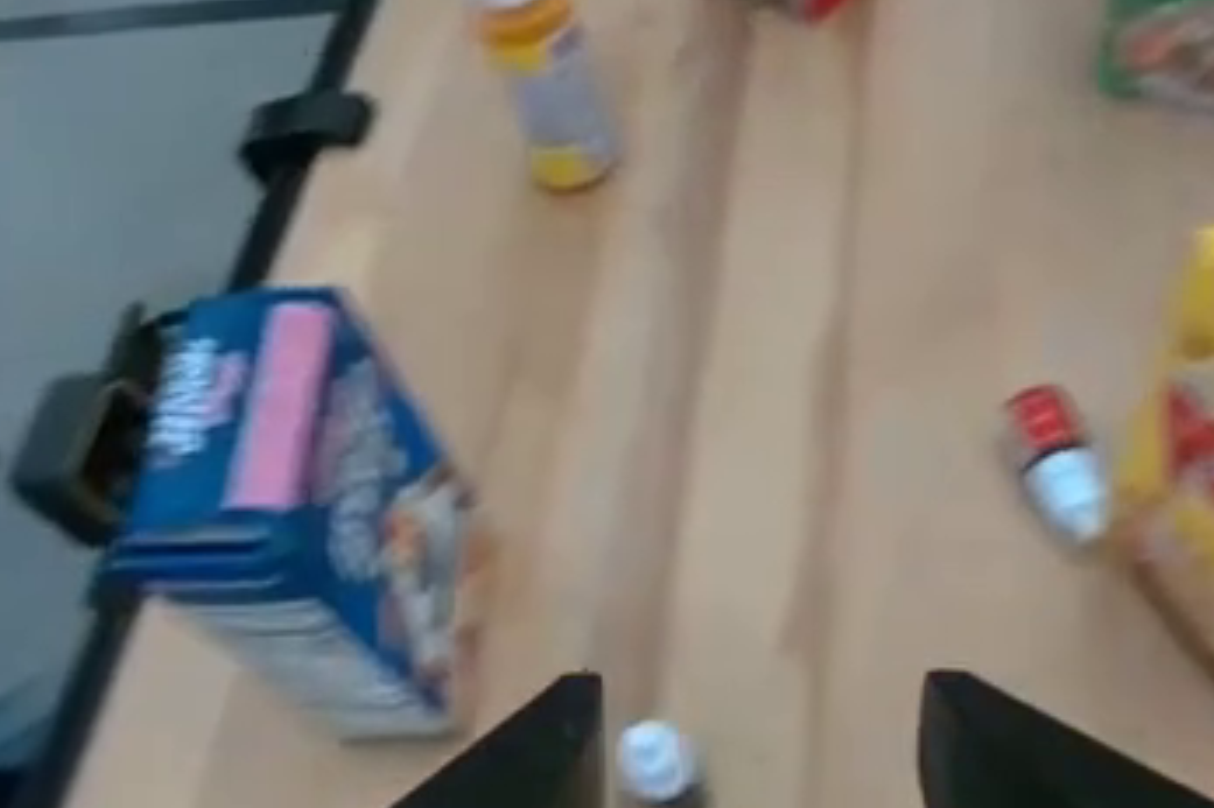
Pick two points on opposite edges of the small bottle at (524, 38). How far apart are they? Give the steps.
Physical span ≈ 3.1 cm
Edge pixels: (491, 51), (576, 20)
Span in pixels = √((576 - 491)² + (51 - 20)²) = 90 px
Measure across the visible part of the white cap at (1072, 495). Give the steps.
Physical span ≈ 2.6 cm
Edge pixels: (1053, 457), (1094, 538)
Span in pixels = √((1094 - 1053)² + (538 - 457)²) = 91 px
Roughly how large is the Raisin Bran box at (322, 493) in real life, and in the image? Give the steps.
Physical span ≈ 9.0 cm
Edge pixels: (272, 680), (366, 336)
Span in pixels = √((366 - 272)² + (680 - 336)²) = 357 px
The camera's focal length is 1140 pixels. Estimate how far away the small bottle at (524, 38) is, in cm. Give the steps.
Distance from the camera = focal length · physical span / span in pixels = 1140 · 3.1 / 90 = 39.3 cm
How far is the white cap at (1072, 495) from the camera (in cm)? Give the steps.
Distance from the camera = focal length · physical span / span in pixels = 1140 · 2.6 / 91 = 32.6 cm
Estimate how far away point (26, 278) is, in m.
1.796
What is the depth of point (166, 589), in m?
0.248
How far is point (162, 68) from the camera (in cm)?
201.5
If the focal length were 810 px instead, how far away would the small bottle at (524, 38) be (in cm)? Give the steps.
Distance from the camera = focal length · physical span / span in pixels = 810 · 3.1 / 90 = 27.9 cm
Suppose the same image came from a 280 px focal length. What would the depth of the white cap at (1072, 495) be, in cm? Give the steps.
Distance from the camera = focal length · physical span / span in pixels = 280 · 2.6 / 91 = 8.0 cm
